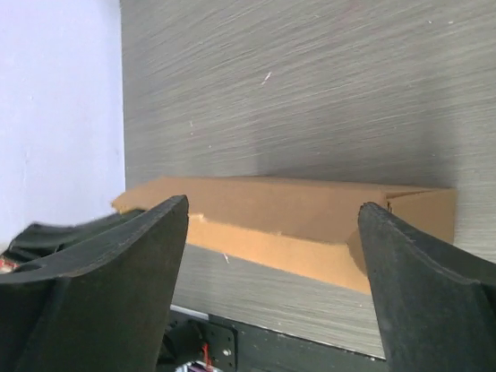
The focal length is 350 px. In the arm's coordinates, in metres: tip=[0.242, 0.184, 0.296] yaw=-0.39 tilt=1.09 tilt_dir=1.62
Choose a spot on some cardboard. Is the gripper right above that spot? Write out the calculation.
Cardboard: at (266, 236)
Where the gripper would land: (445, 197)
Offset right in the picture: about -0.061 m
Offset up in the picture: about -0.024 m
Picture right, in the arm's axes = (cos(yaw), sin(yaw)) = (cos(-0.39), sin(-0.39)) = (0.925, -0.380)
Picture up, in the arm's axes = (-sin(yaw), cos(yaw)) = (0.380, 0.925)
Move = offset right * picture right + offset up * picture up = -0.061 * (0.925, -0.380) + (-0.024) * (0.380, 0.925) = (-0.066, 0.001) m
Goal = tip + move = (0.242, 0.184) + (-0.066, 0.001) = (0.176, 0.185) m
Distance to move = sqrt((-0.066)^2 + 0.001^2) = 0.066 m
Lined up (within 0.02 m)? 0.066 >= 0.02, so no
